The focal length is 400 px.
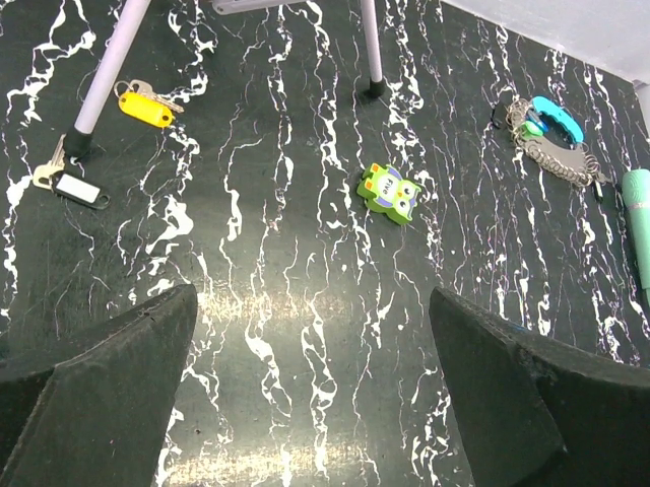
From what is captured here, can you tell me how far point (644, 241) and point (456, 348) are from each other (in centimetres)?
71.0

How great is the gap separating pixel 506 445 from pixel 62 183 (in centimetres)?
36.6

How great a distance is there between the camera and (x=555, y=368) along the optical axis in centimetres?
7.4

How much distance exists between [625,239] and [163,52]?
738 millimetres

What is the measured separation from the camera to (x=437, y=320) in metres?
0.14

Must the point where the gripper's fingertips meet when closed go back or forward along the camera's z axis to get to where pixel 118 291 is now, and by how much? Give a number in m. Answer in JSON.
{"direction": "forward", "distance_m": 0.182}

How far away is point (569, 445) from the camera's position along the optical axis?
68mm

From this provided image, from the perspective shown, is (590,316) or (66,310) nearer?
(66,310)

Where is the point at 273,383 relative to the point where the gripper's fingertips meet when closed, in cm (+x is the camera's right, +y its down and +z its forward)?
(-3.8, 10.7, 21.4)

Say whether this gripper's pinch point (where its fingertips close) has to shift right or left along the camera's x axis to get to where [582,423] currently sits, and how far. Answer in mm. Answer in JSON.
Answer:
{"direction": "right", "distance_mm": 45}

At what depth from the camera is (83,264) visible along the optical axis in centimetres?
32.6

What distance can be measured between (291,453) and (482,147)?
1.536 ft

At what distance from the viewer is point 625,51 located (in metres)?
0.74

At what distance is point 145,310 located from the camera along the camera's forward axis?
4.38 inches

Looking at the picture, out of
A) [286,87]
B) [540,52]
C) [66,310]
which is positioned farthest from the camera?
[540,52]

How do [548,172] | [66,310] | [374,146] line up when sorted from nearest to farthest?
1. [66,310]
2. [374,146]
3. [548,172]

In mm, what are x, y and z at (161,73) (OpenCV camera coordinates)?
(-157, -175, 397)

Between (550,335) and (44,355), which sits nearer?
(44,355)

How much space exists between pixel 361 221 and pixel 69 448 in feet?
1.29

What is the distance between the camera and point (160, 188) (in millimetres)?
368

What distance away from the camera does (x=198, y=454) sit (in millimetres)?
324

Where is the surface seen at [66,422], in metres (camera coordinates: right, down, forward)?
(-0.046, 0.032, 0.072)

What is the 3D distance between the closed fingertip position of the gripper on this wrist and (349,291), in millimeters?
274

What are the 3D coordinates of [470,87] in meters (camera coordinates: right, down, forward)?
(0.229, -0.238, 0.591)

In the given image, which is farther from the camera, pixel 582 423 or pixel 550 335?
pixel 550 335

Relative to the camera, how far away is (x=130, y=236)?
1.135 feet

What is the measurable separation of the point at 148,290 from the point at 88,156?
0.13 m
